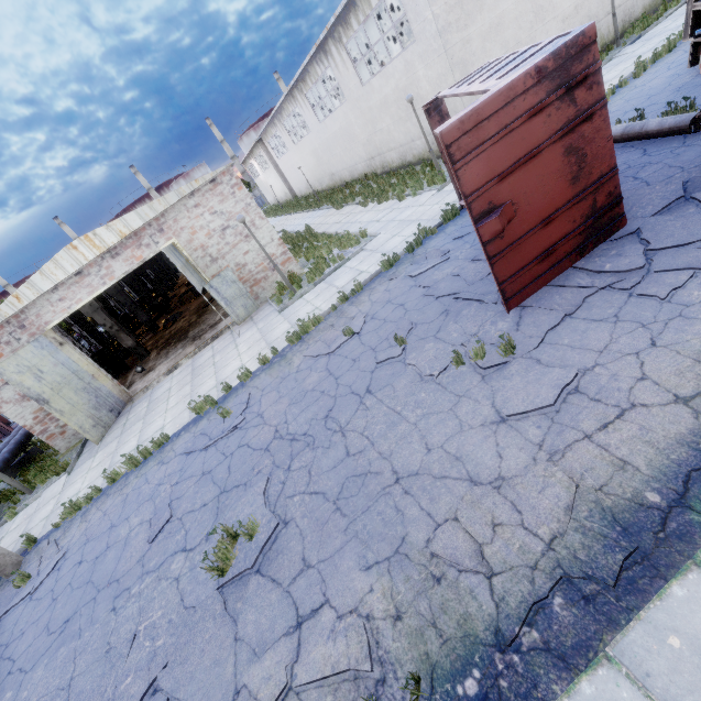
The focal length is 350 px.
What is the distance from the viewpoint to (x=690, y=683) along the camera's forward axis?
234 cm

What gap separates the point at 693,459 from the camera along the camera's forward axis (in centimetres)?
323

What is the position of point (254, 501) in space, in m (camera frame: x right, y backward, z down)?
(-1.61, -5.91, 2.53)

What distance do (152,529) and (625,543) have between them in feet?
24.9

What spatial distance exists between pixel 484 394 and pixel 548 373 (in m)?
0.87

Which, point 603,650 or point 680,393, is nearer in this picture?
point 603,650

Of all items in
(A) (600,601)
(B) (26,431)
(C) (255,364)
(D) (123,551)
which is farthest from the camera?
(B) (26,431)

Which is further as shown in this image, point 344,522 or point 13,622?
point 13,622

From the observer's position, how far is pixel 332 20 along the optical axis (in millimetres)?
17762

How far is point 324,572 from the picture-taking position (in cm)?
433

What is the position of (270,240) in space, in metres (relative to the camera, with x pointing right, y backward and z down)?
(-3.44, -15.08, -4.72)

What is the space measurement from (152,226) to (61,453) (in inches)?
399

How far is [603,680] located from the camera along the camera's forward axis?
2.54 m

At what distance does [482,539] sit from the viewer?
364cm

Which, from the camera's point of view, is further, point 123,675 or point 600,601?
point 123,675

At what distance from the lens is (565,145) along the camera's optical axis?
5284 mm

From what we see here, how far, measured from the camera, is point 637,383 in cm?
403

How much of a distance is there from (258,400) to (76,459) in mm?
9008

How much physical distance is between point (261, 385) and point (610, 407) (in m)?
7.50

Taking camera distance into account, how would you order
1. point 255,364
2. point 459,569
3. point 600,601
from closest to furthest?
point 600,601
point 459,569
point 255,364

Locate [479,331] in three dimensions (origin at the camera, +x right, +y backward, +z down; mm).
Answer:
(2263, -6195, -332)

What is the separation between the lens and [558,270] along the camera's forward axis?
239 inches

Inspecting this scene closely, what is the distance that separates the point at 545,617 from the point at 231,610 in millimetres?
3785
